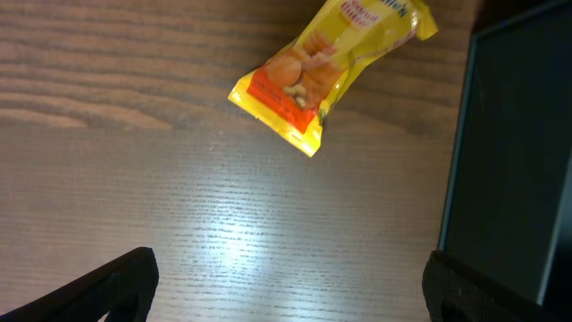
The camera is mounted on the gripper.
### How far ahead, along the approach direction, is the yellow packet from the gripper fingers in millimetres? Number only.
97

### I'd like to know the vertical offset, gripper frame, from my fingers' line to the yellow packet. (in millimetres) Number only. Use signs: + is down.
-34

